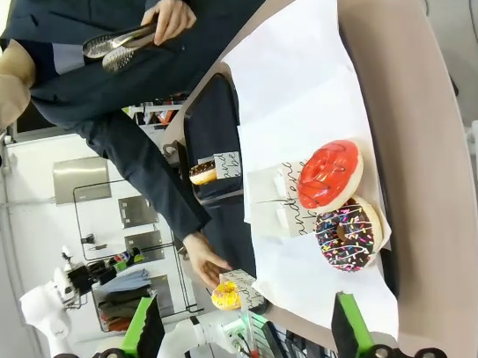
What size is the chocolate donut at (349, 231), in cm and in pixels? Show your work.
Real size ≈ 6.9 cm
Edge pixels: (337, 210), (366, 264)
Size in pixels = sqrt((366 - 337)^2 + (264 - 210)^2) = 61 px
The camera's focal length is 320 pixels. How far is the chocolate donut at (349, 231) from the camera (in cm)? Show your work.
Depth = focal length * real size / size in pixels = 320 * 6.9 / 61 = 36.2 cm
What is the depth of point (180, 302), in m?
4.717
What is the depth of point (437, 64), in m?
0.242
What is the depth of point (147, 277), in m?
4.476
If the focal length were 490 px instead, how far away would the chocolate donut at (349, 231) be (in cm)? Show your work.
Depth = focal length * real size / size in pixels = 490 * 6.9 / 61 = 55.4 cm
